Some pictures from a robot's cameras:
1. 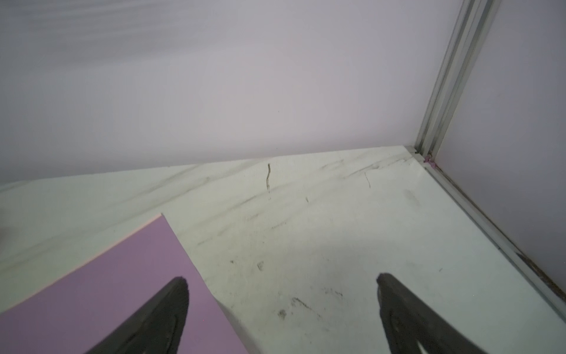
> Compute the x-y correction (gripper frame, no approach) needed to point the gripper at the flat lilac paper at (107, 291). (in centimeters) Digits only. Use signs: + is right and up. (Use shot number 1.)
[-20.1, -13.6]
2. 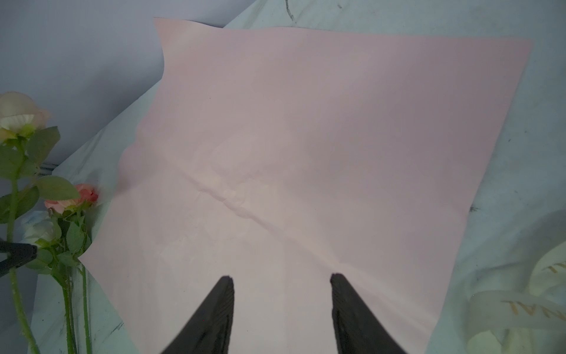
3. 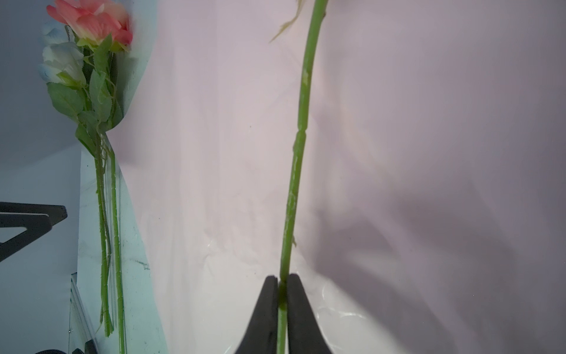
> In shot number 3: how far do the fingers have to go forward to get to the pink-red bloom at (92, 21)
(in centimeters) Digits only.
22.7
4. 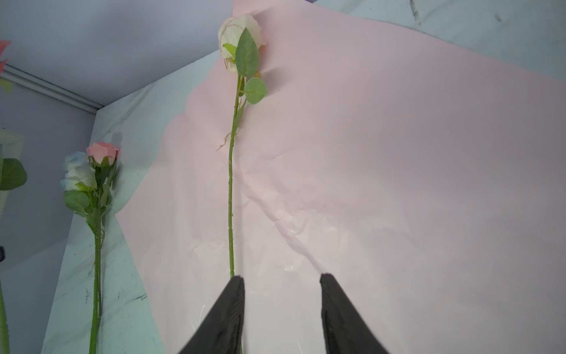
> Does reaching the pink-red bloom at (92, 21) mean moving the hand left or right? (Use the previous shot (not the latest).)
left
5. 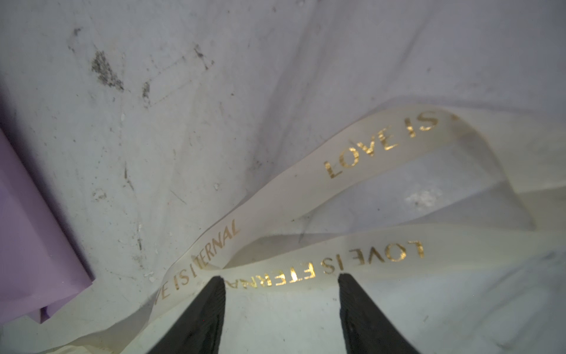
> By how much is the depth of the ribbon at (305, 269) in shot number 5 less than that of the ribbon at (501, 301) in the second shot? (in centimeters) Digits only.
3.8
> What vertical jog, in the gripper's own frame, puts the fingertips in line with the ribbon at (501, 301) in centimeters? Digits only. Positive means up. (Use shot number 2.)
-6.4
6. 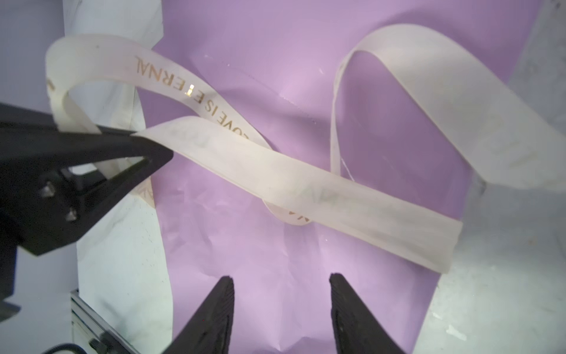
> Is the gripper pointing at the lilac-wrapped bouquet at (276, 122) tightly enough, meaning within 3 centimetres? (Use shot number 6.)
no
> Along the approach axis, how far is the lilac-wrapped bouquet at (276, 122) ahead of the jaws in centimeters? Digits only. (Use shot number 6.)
7.5
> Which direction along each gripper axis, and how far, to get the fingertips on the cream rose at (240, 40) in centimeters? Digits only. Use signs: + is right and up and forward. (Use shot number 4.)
[-5.1, 11.6, 26.8]
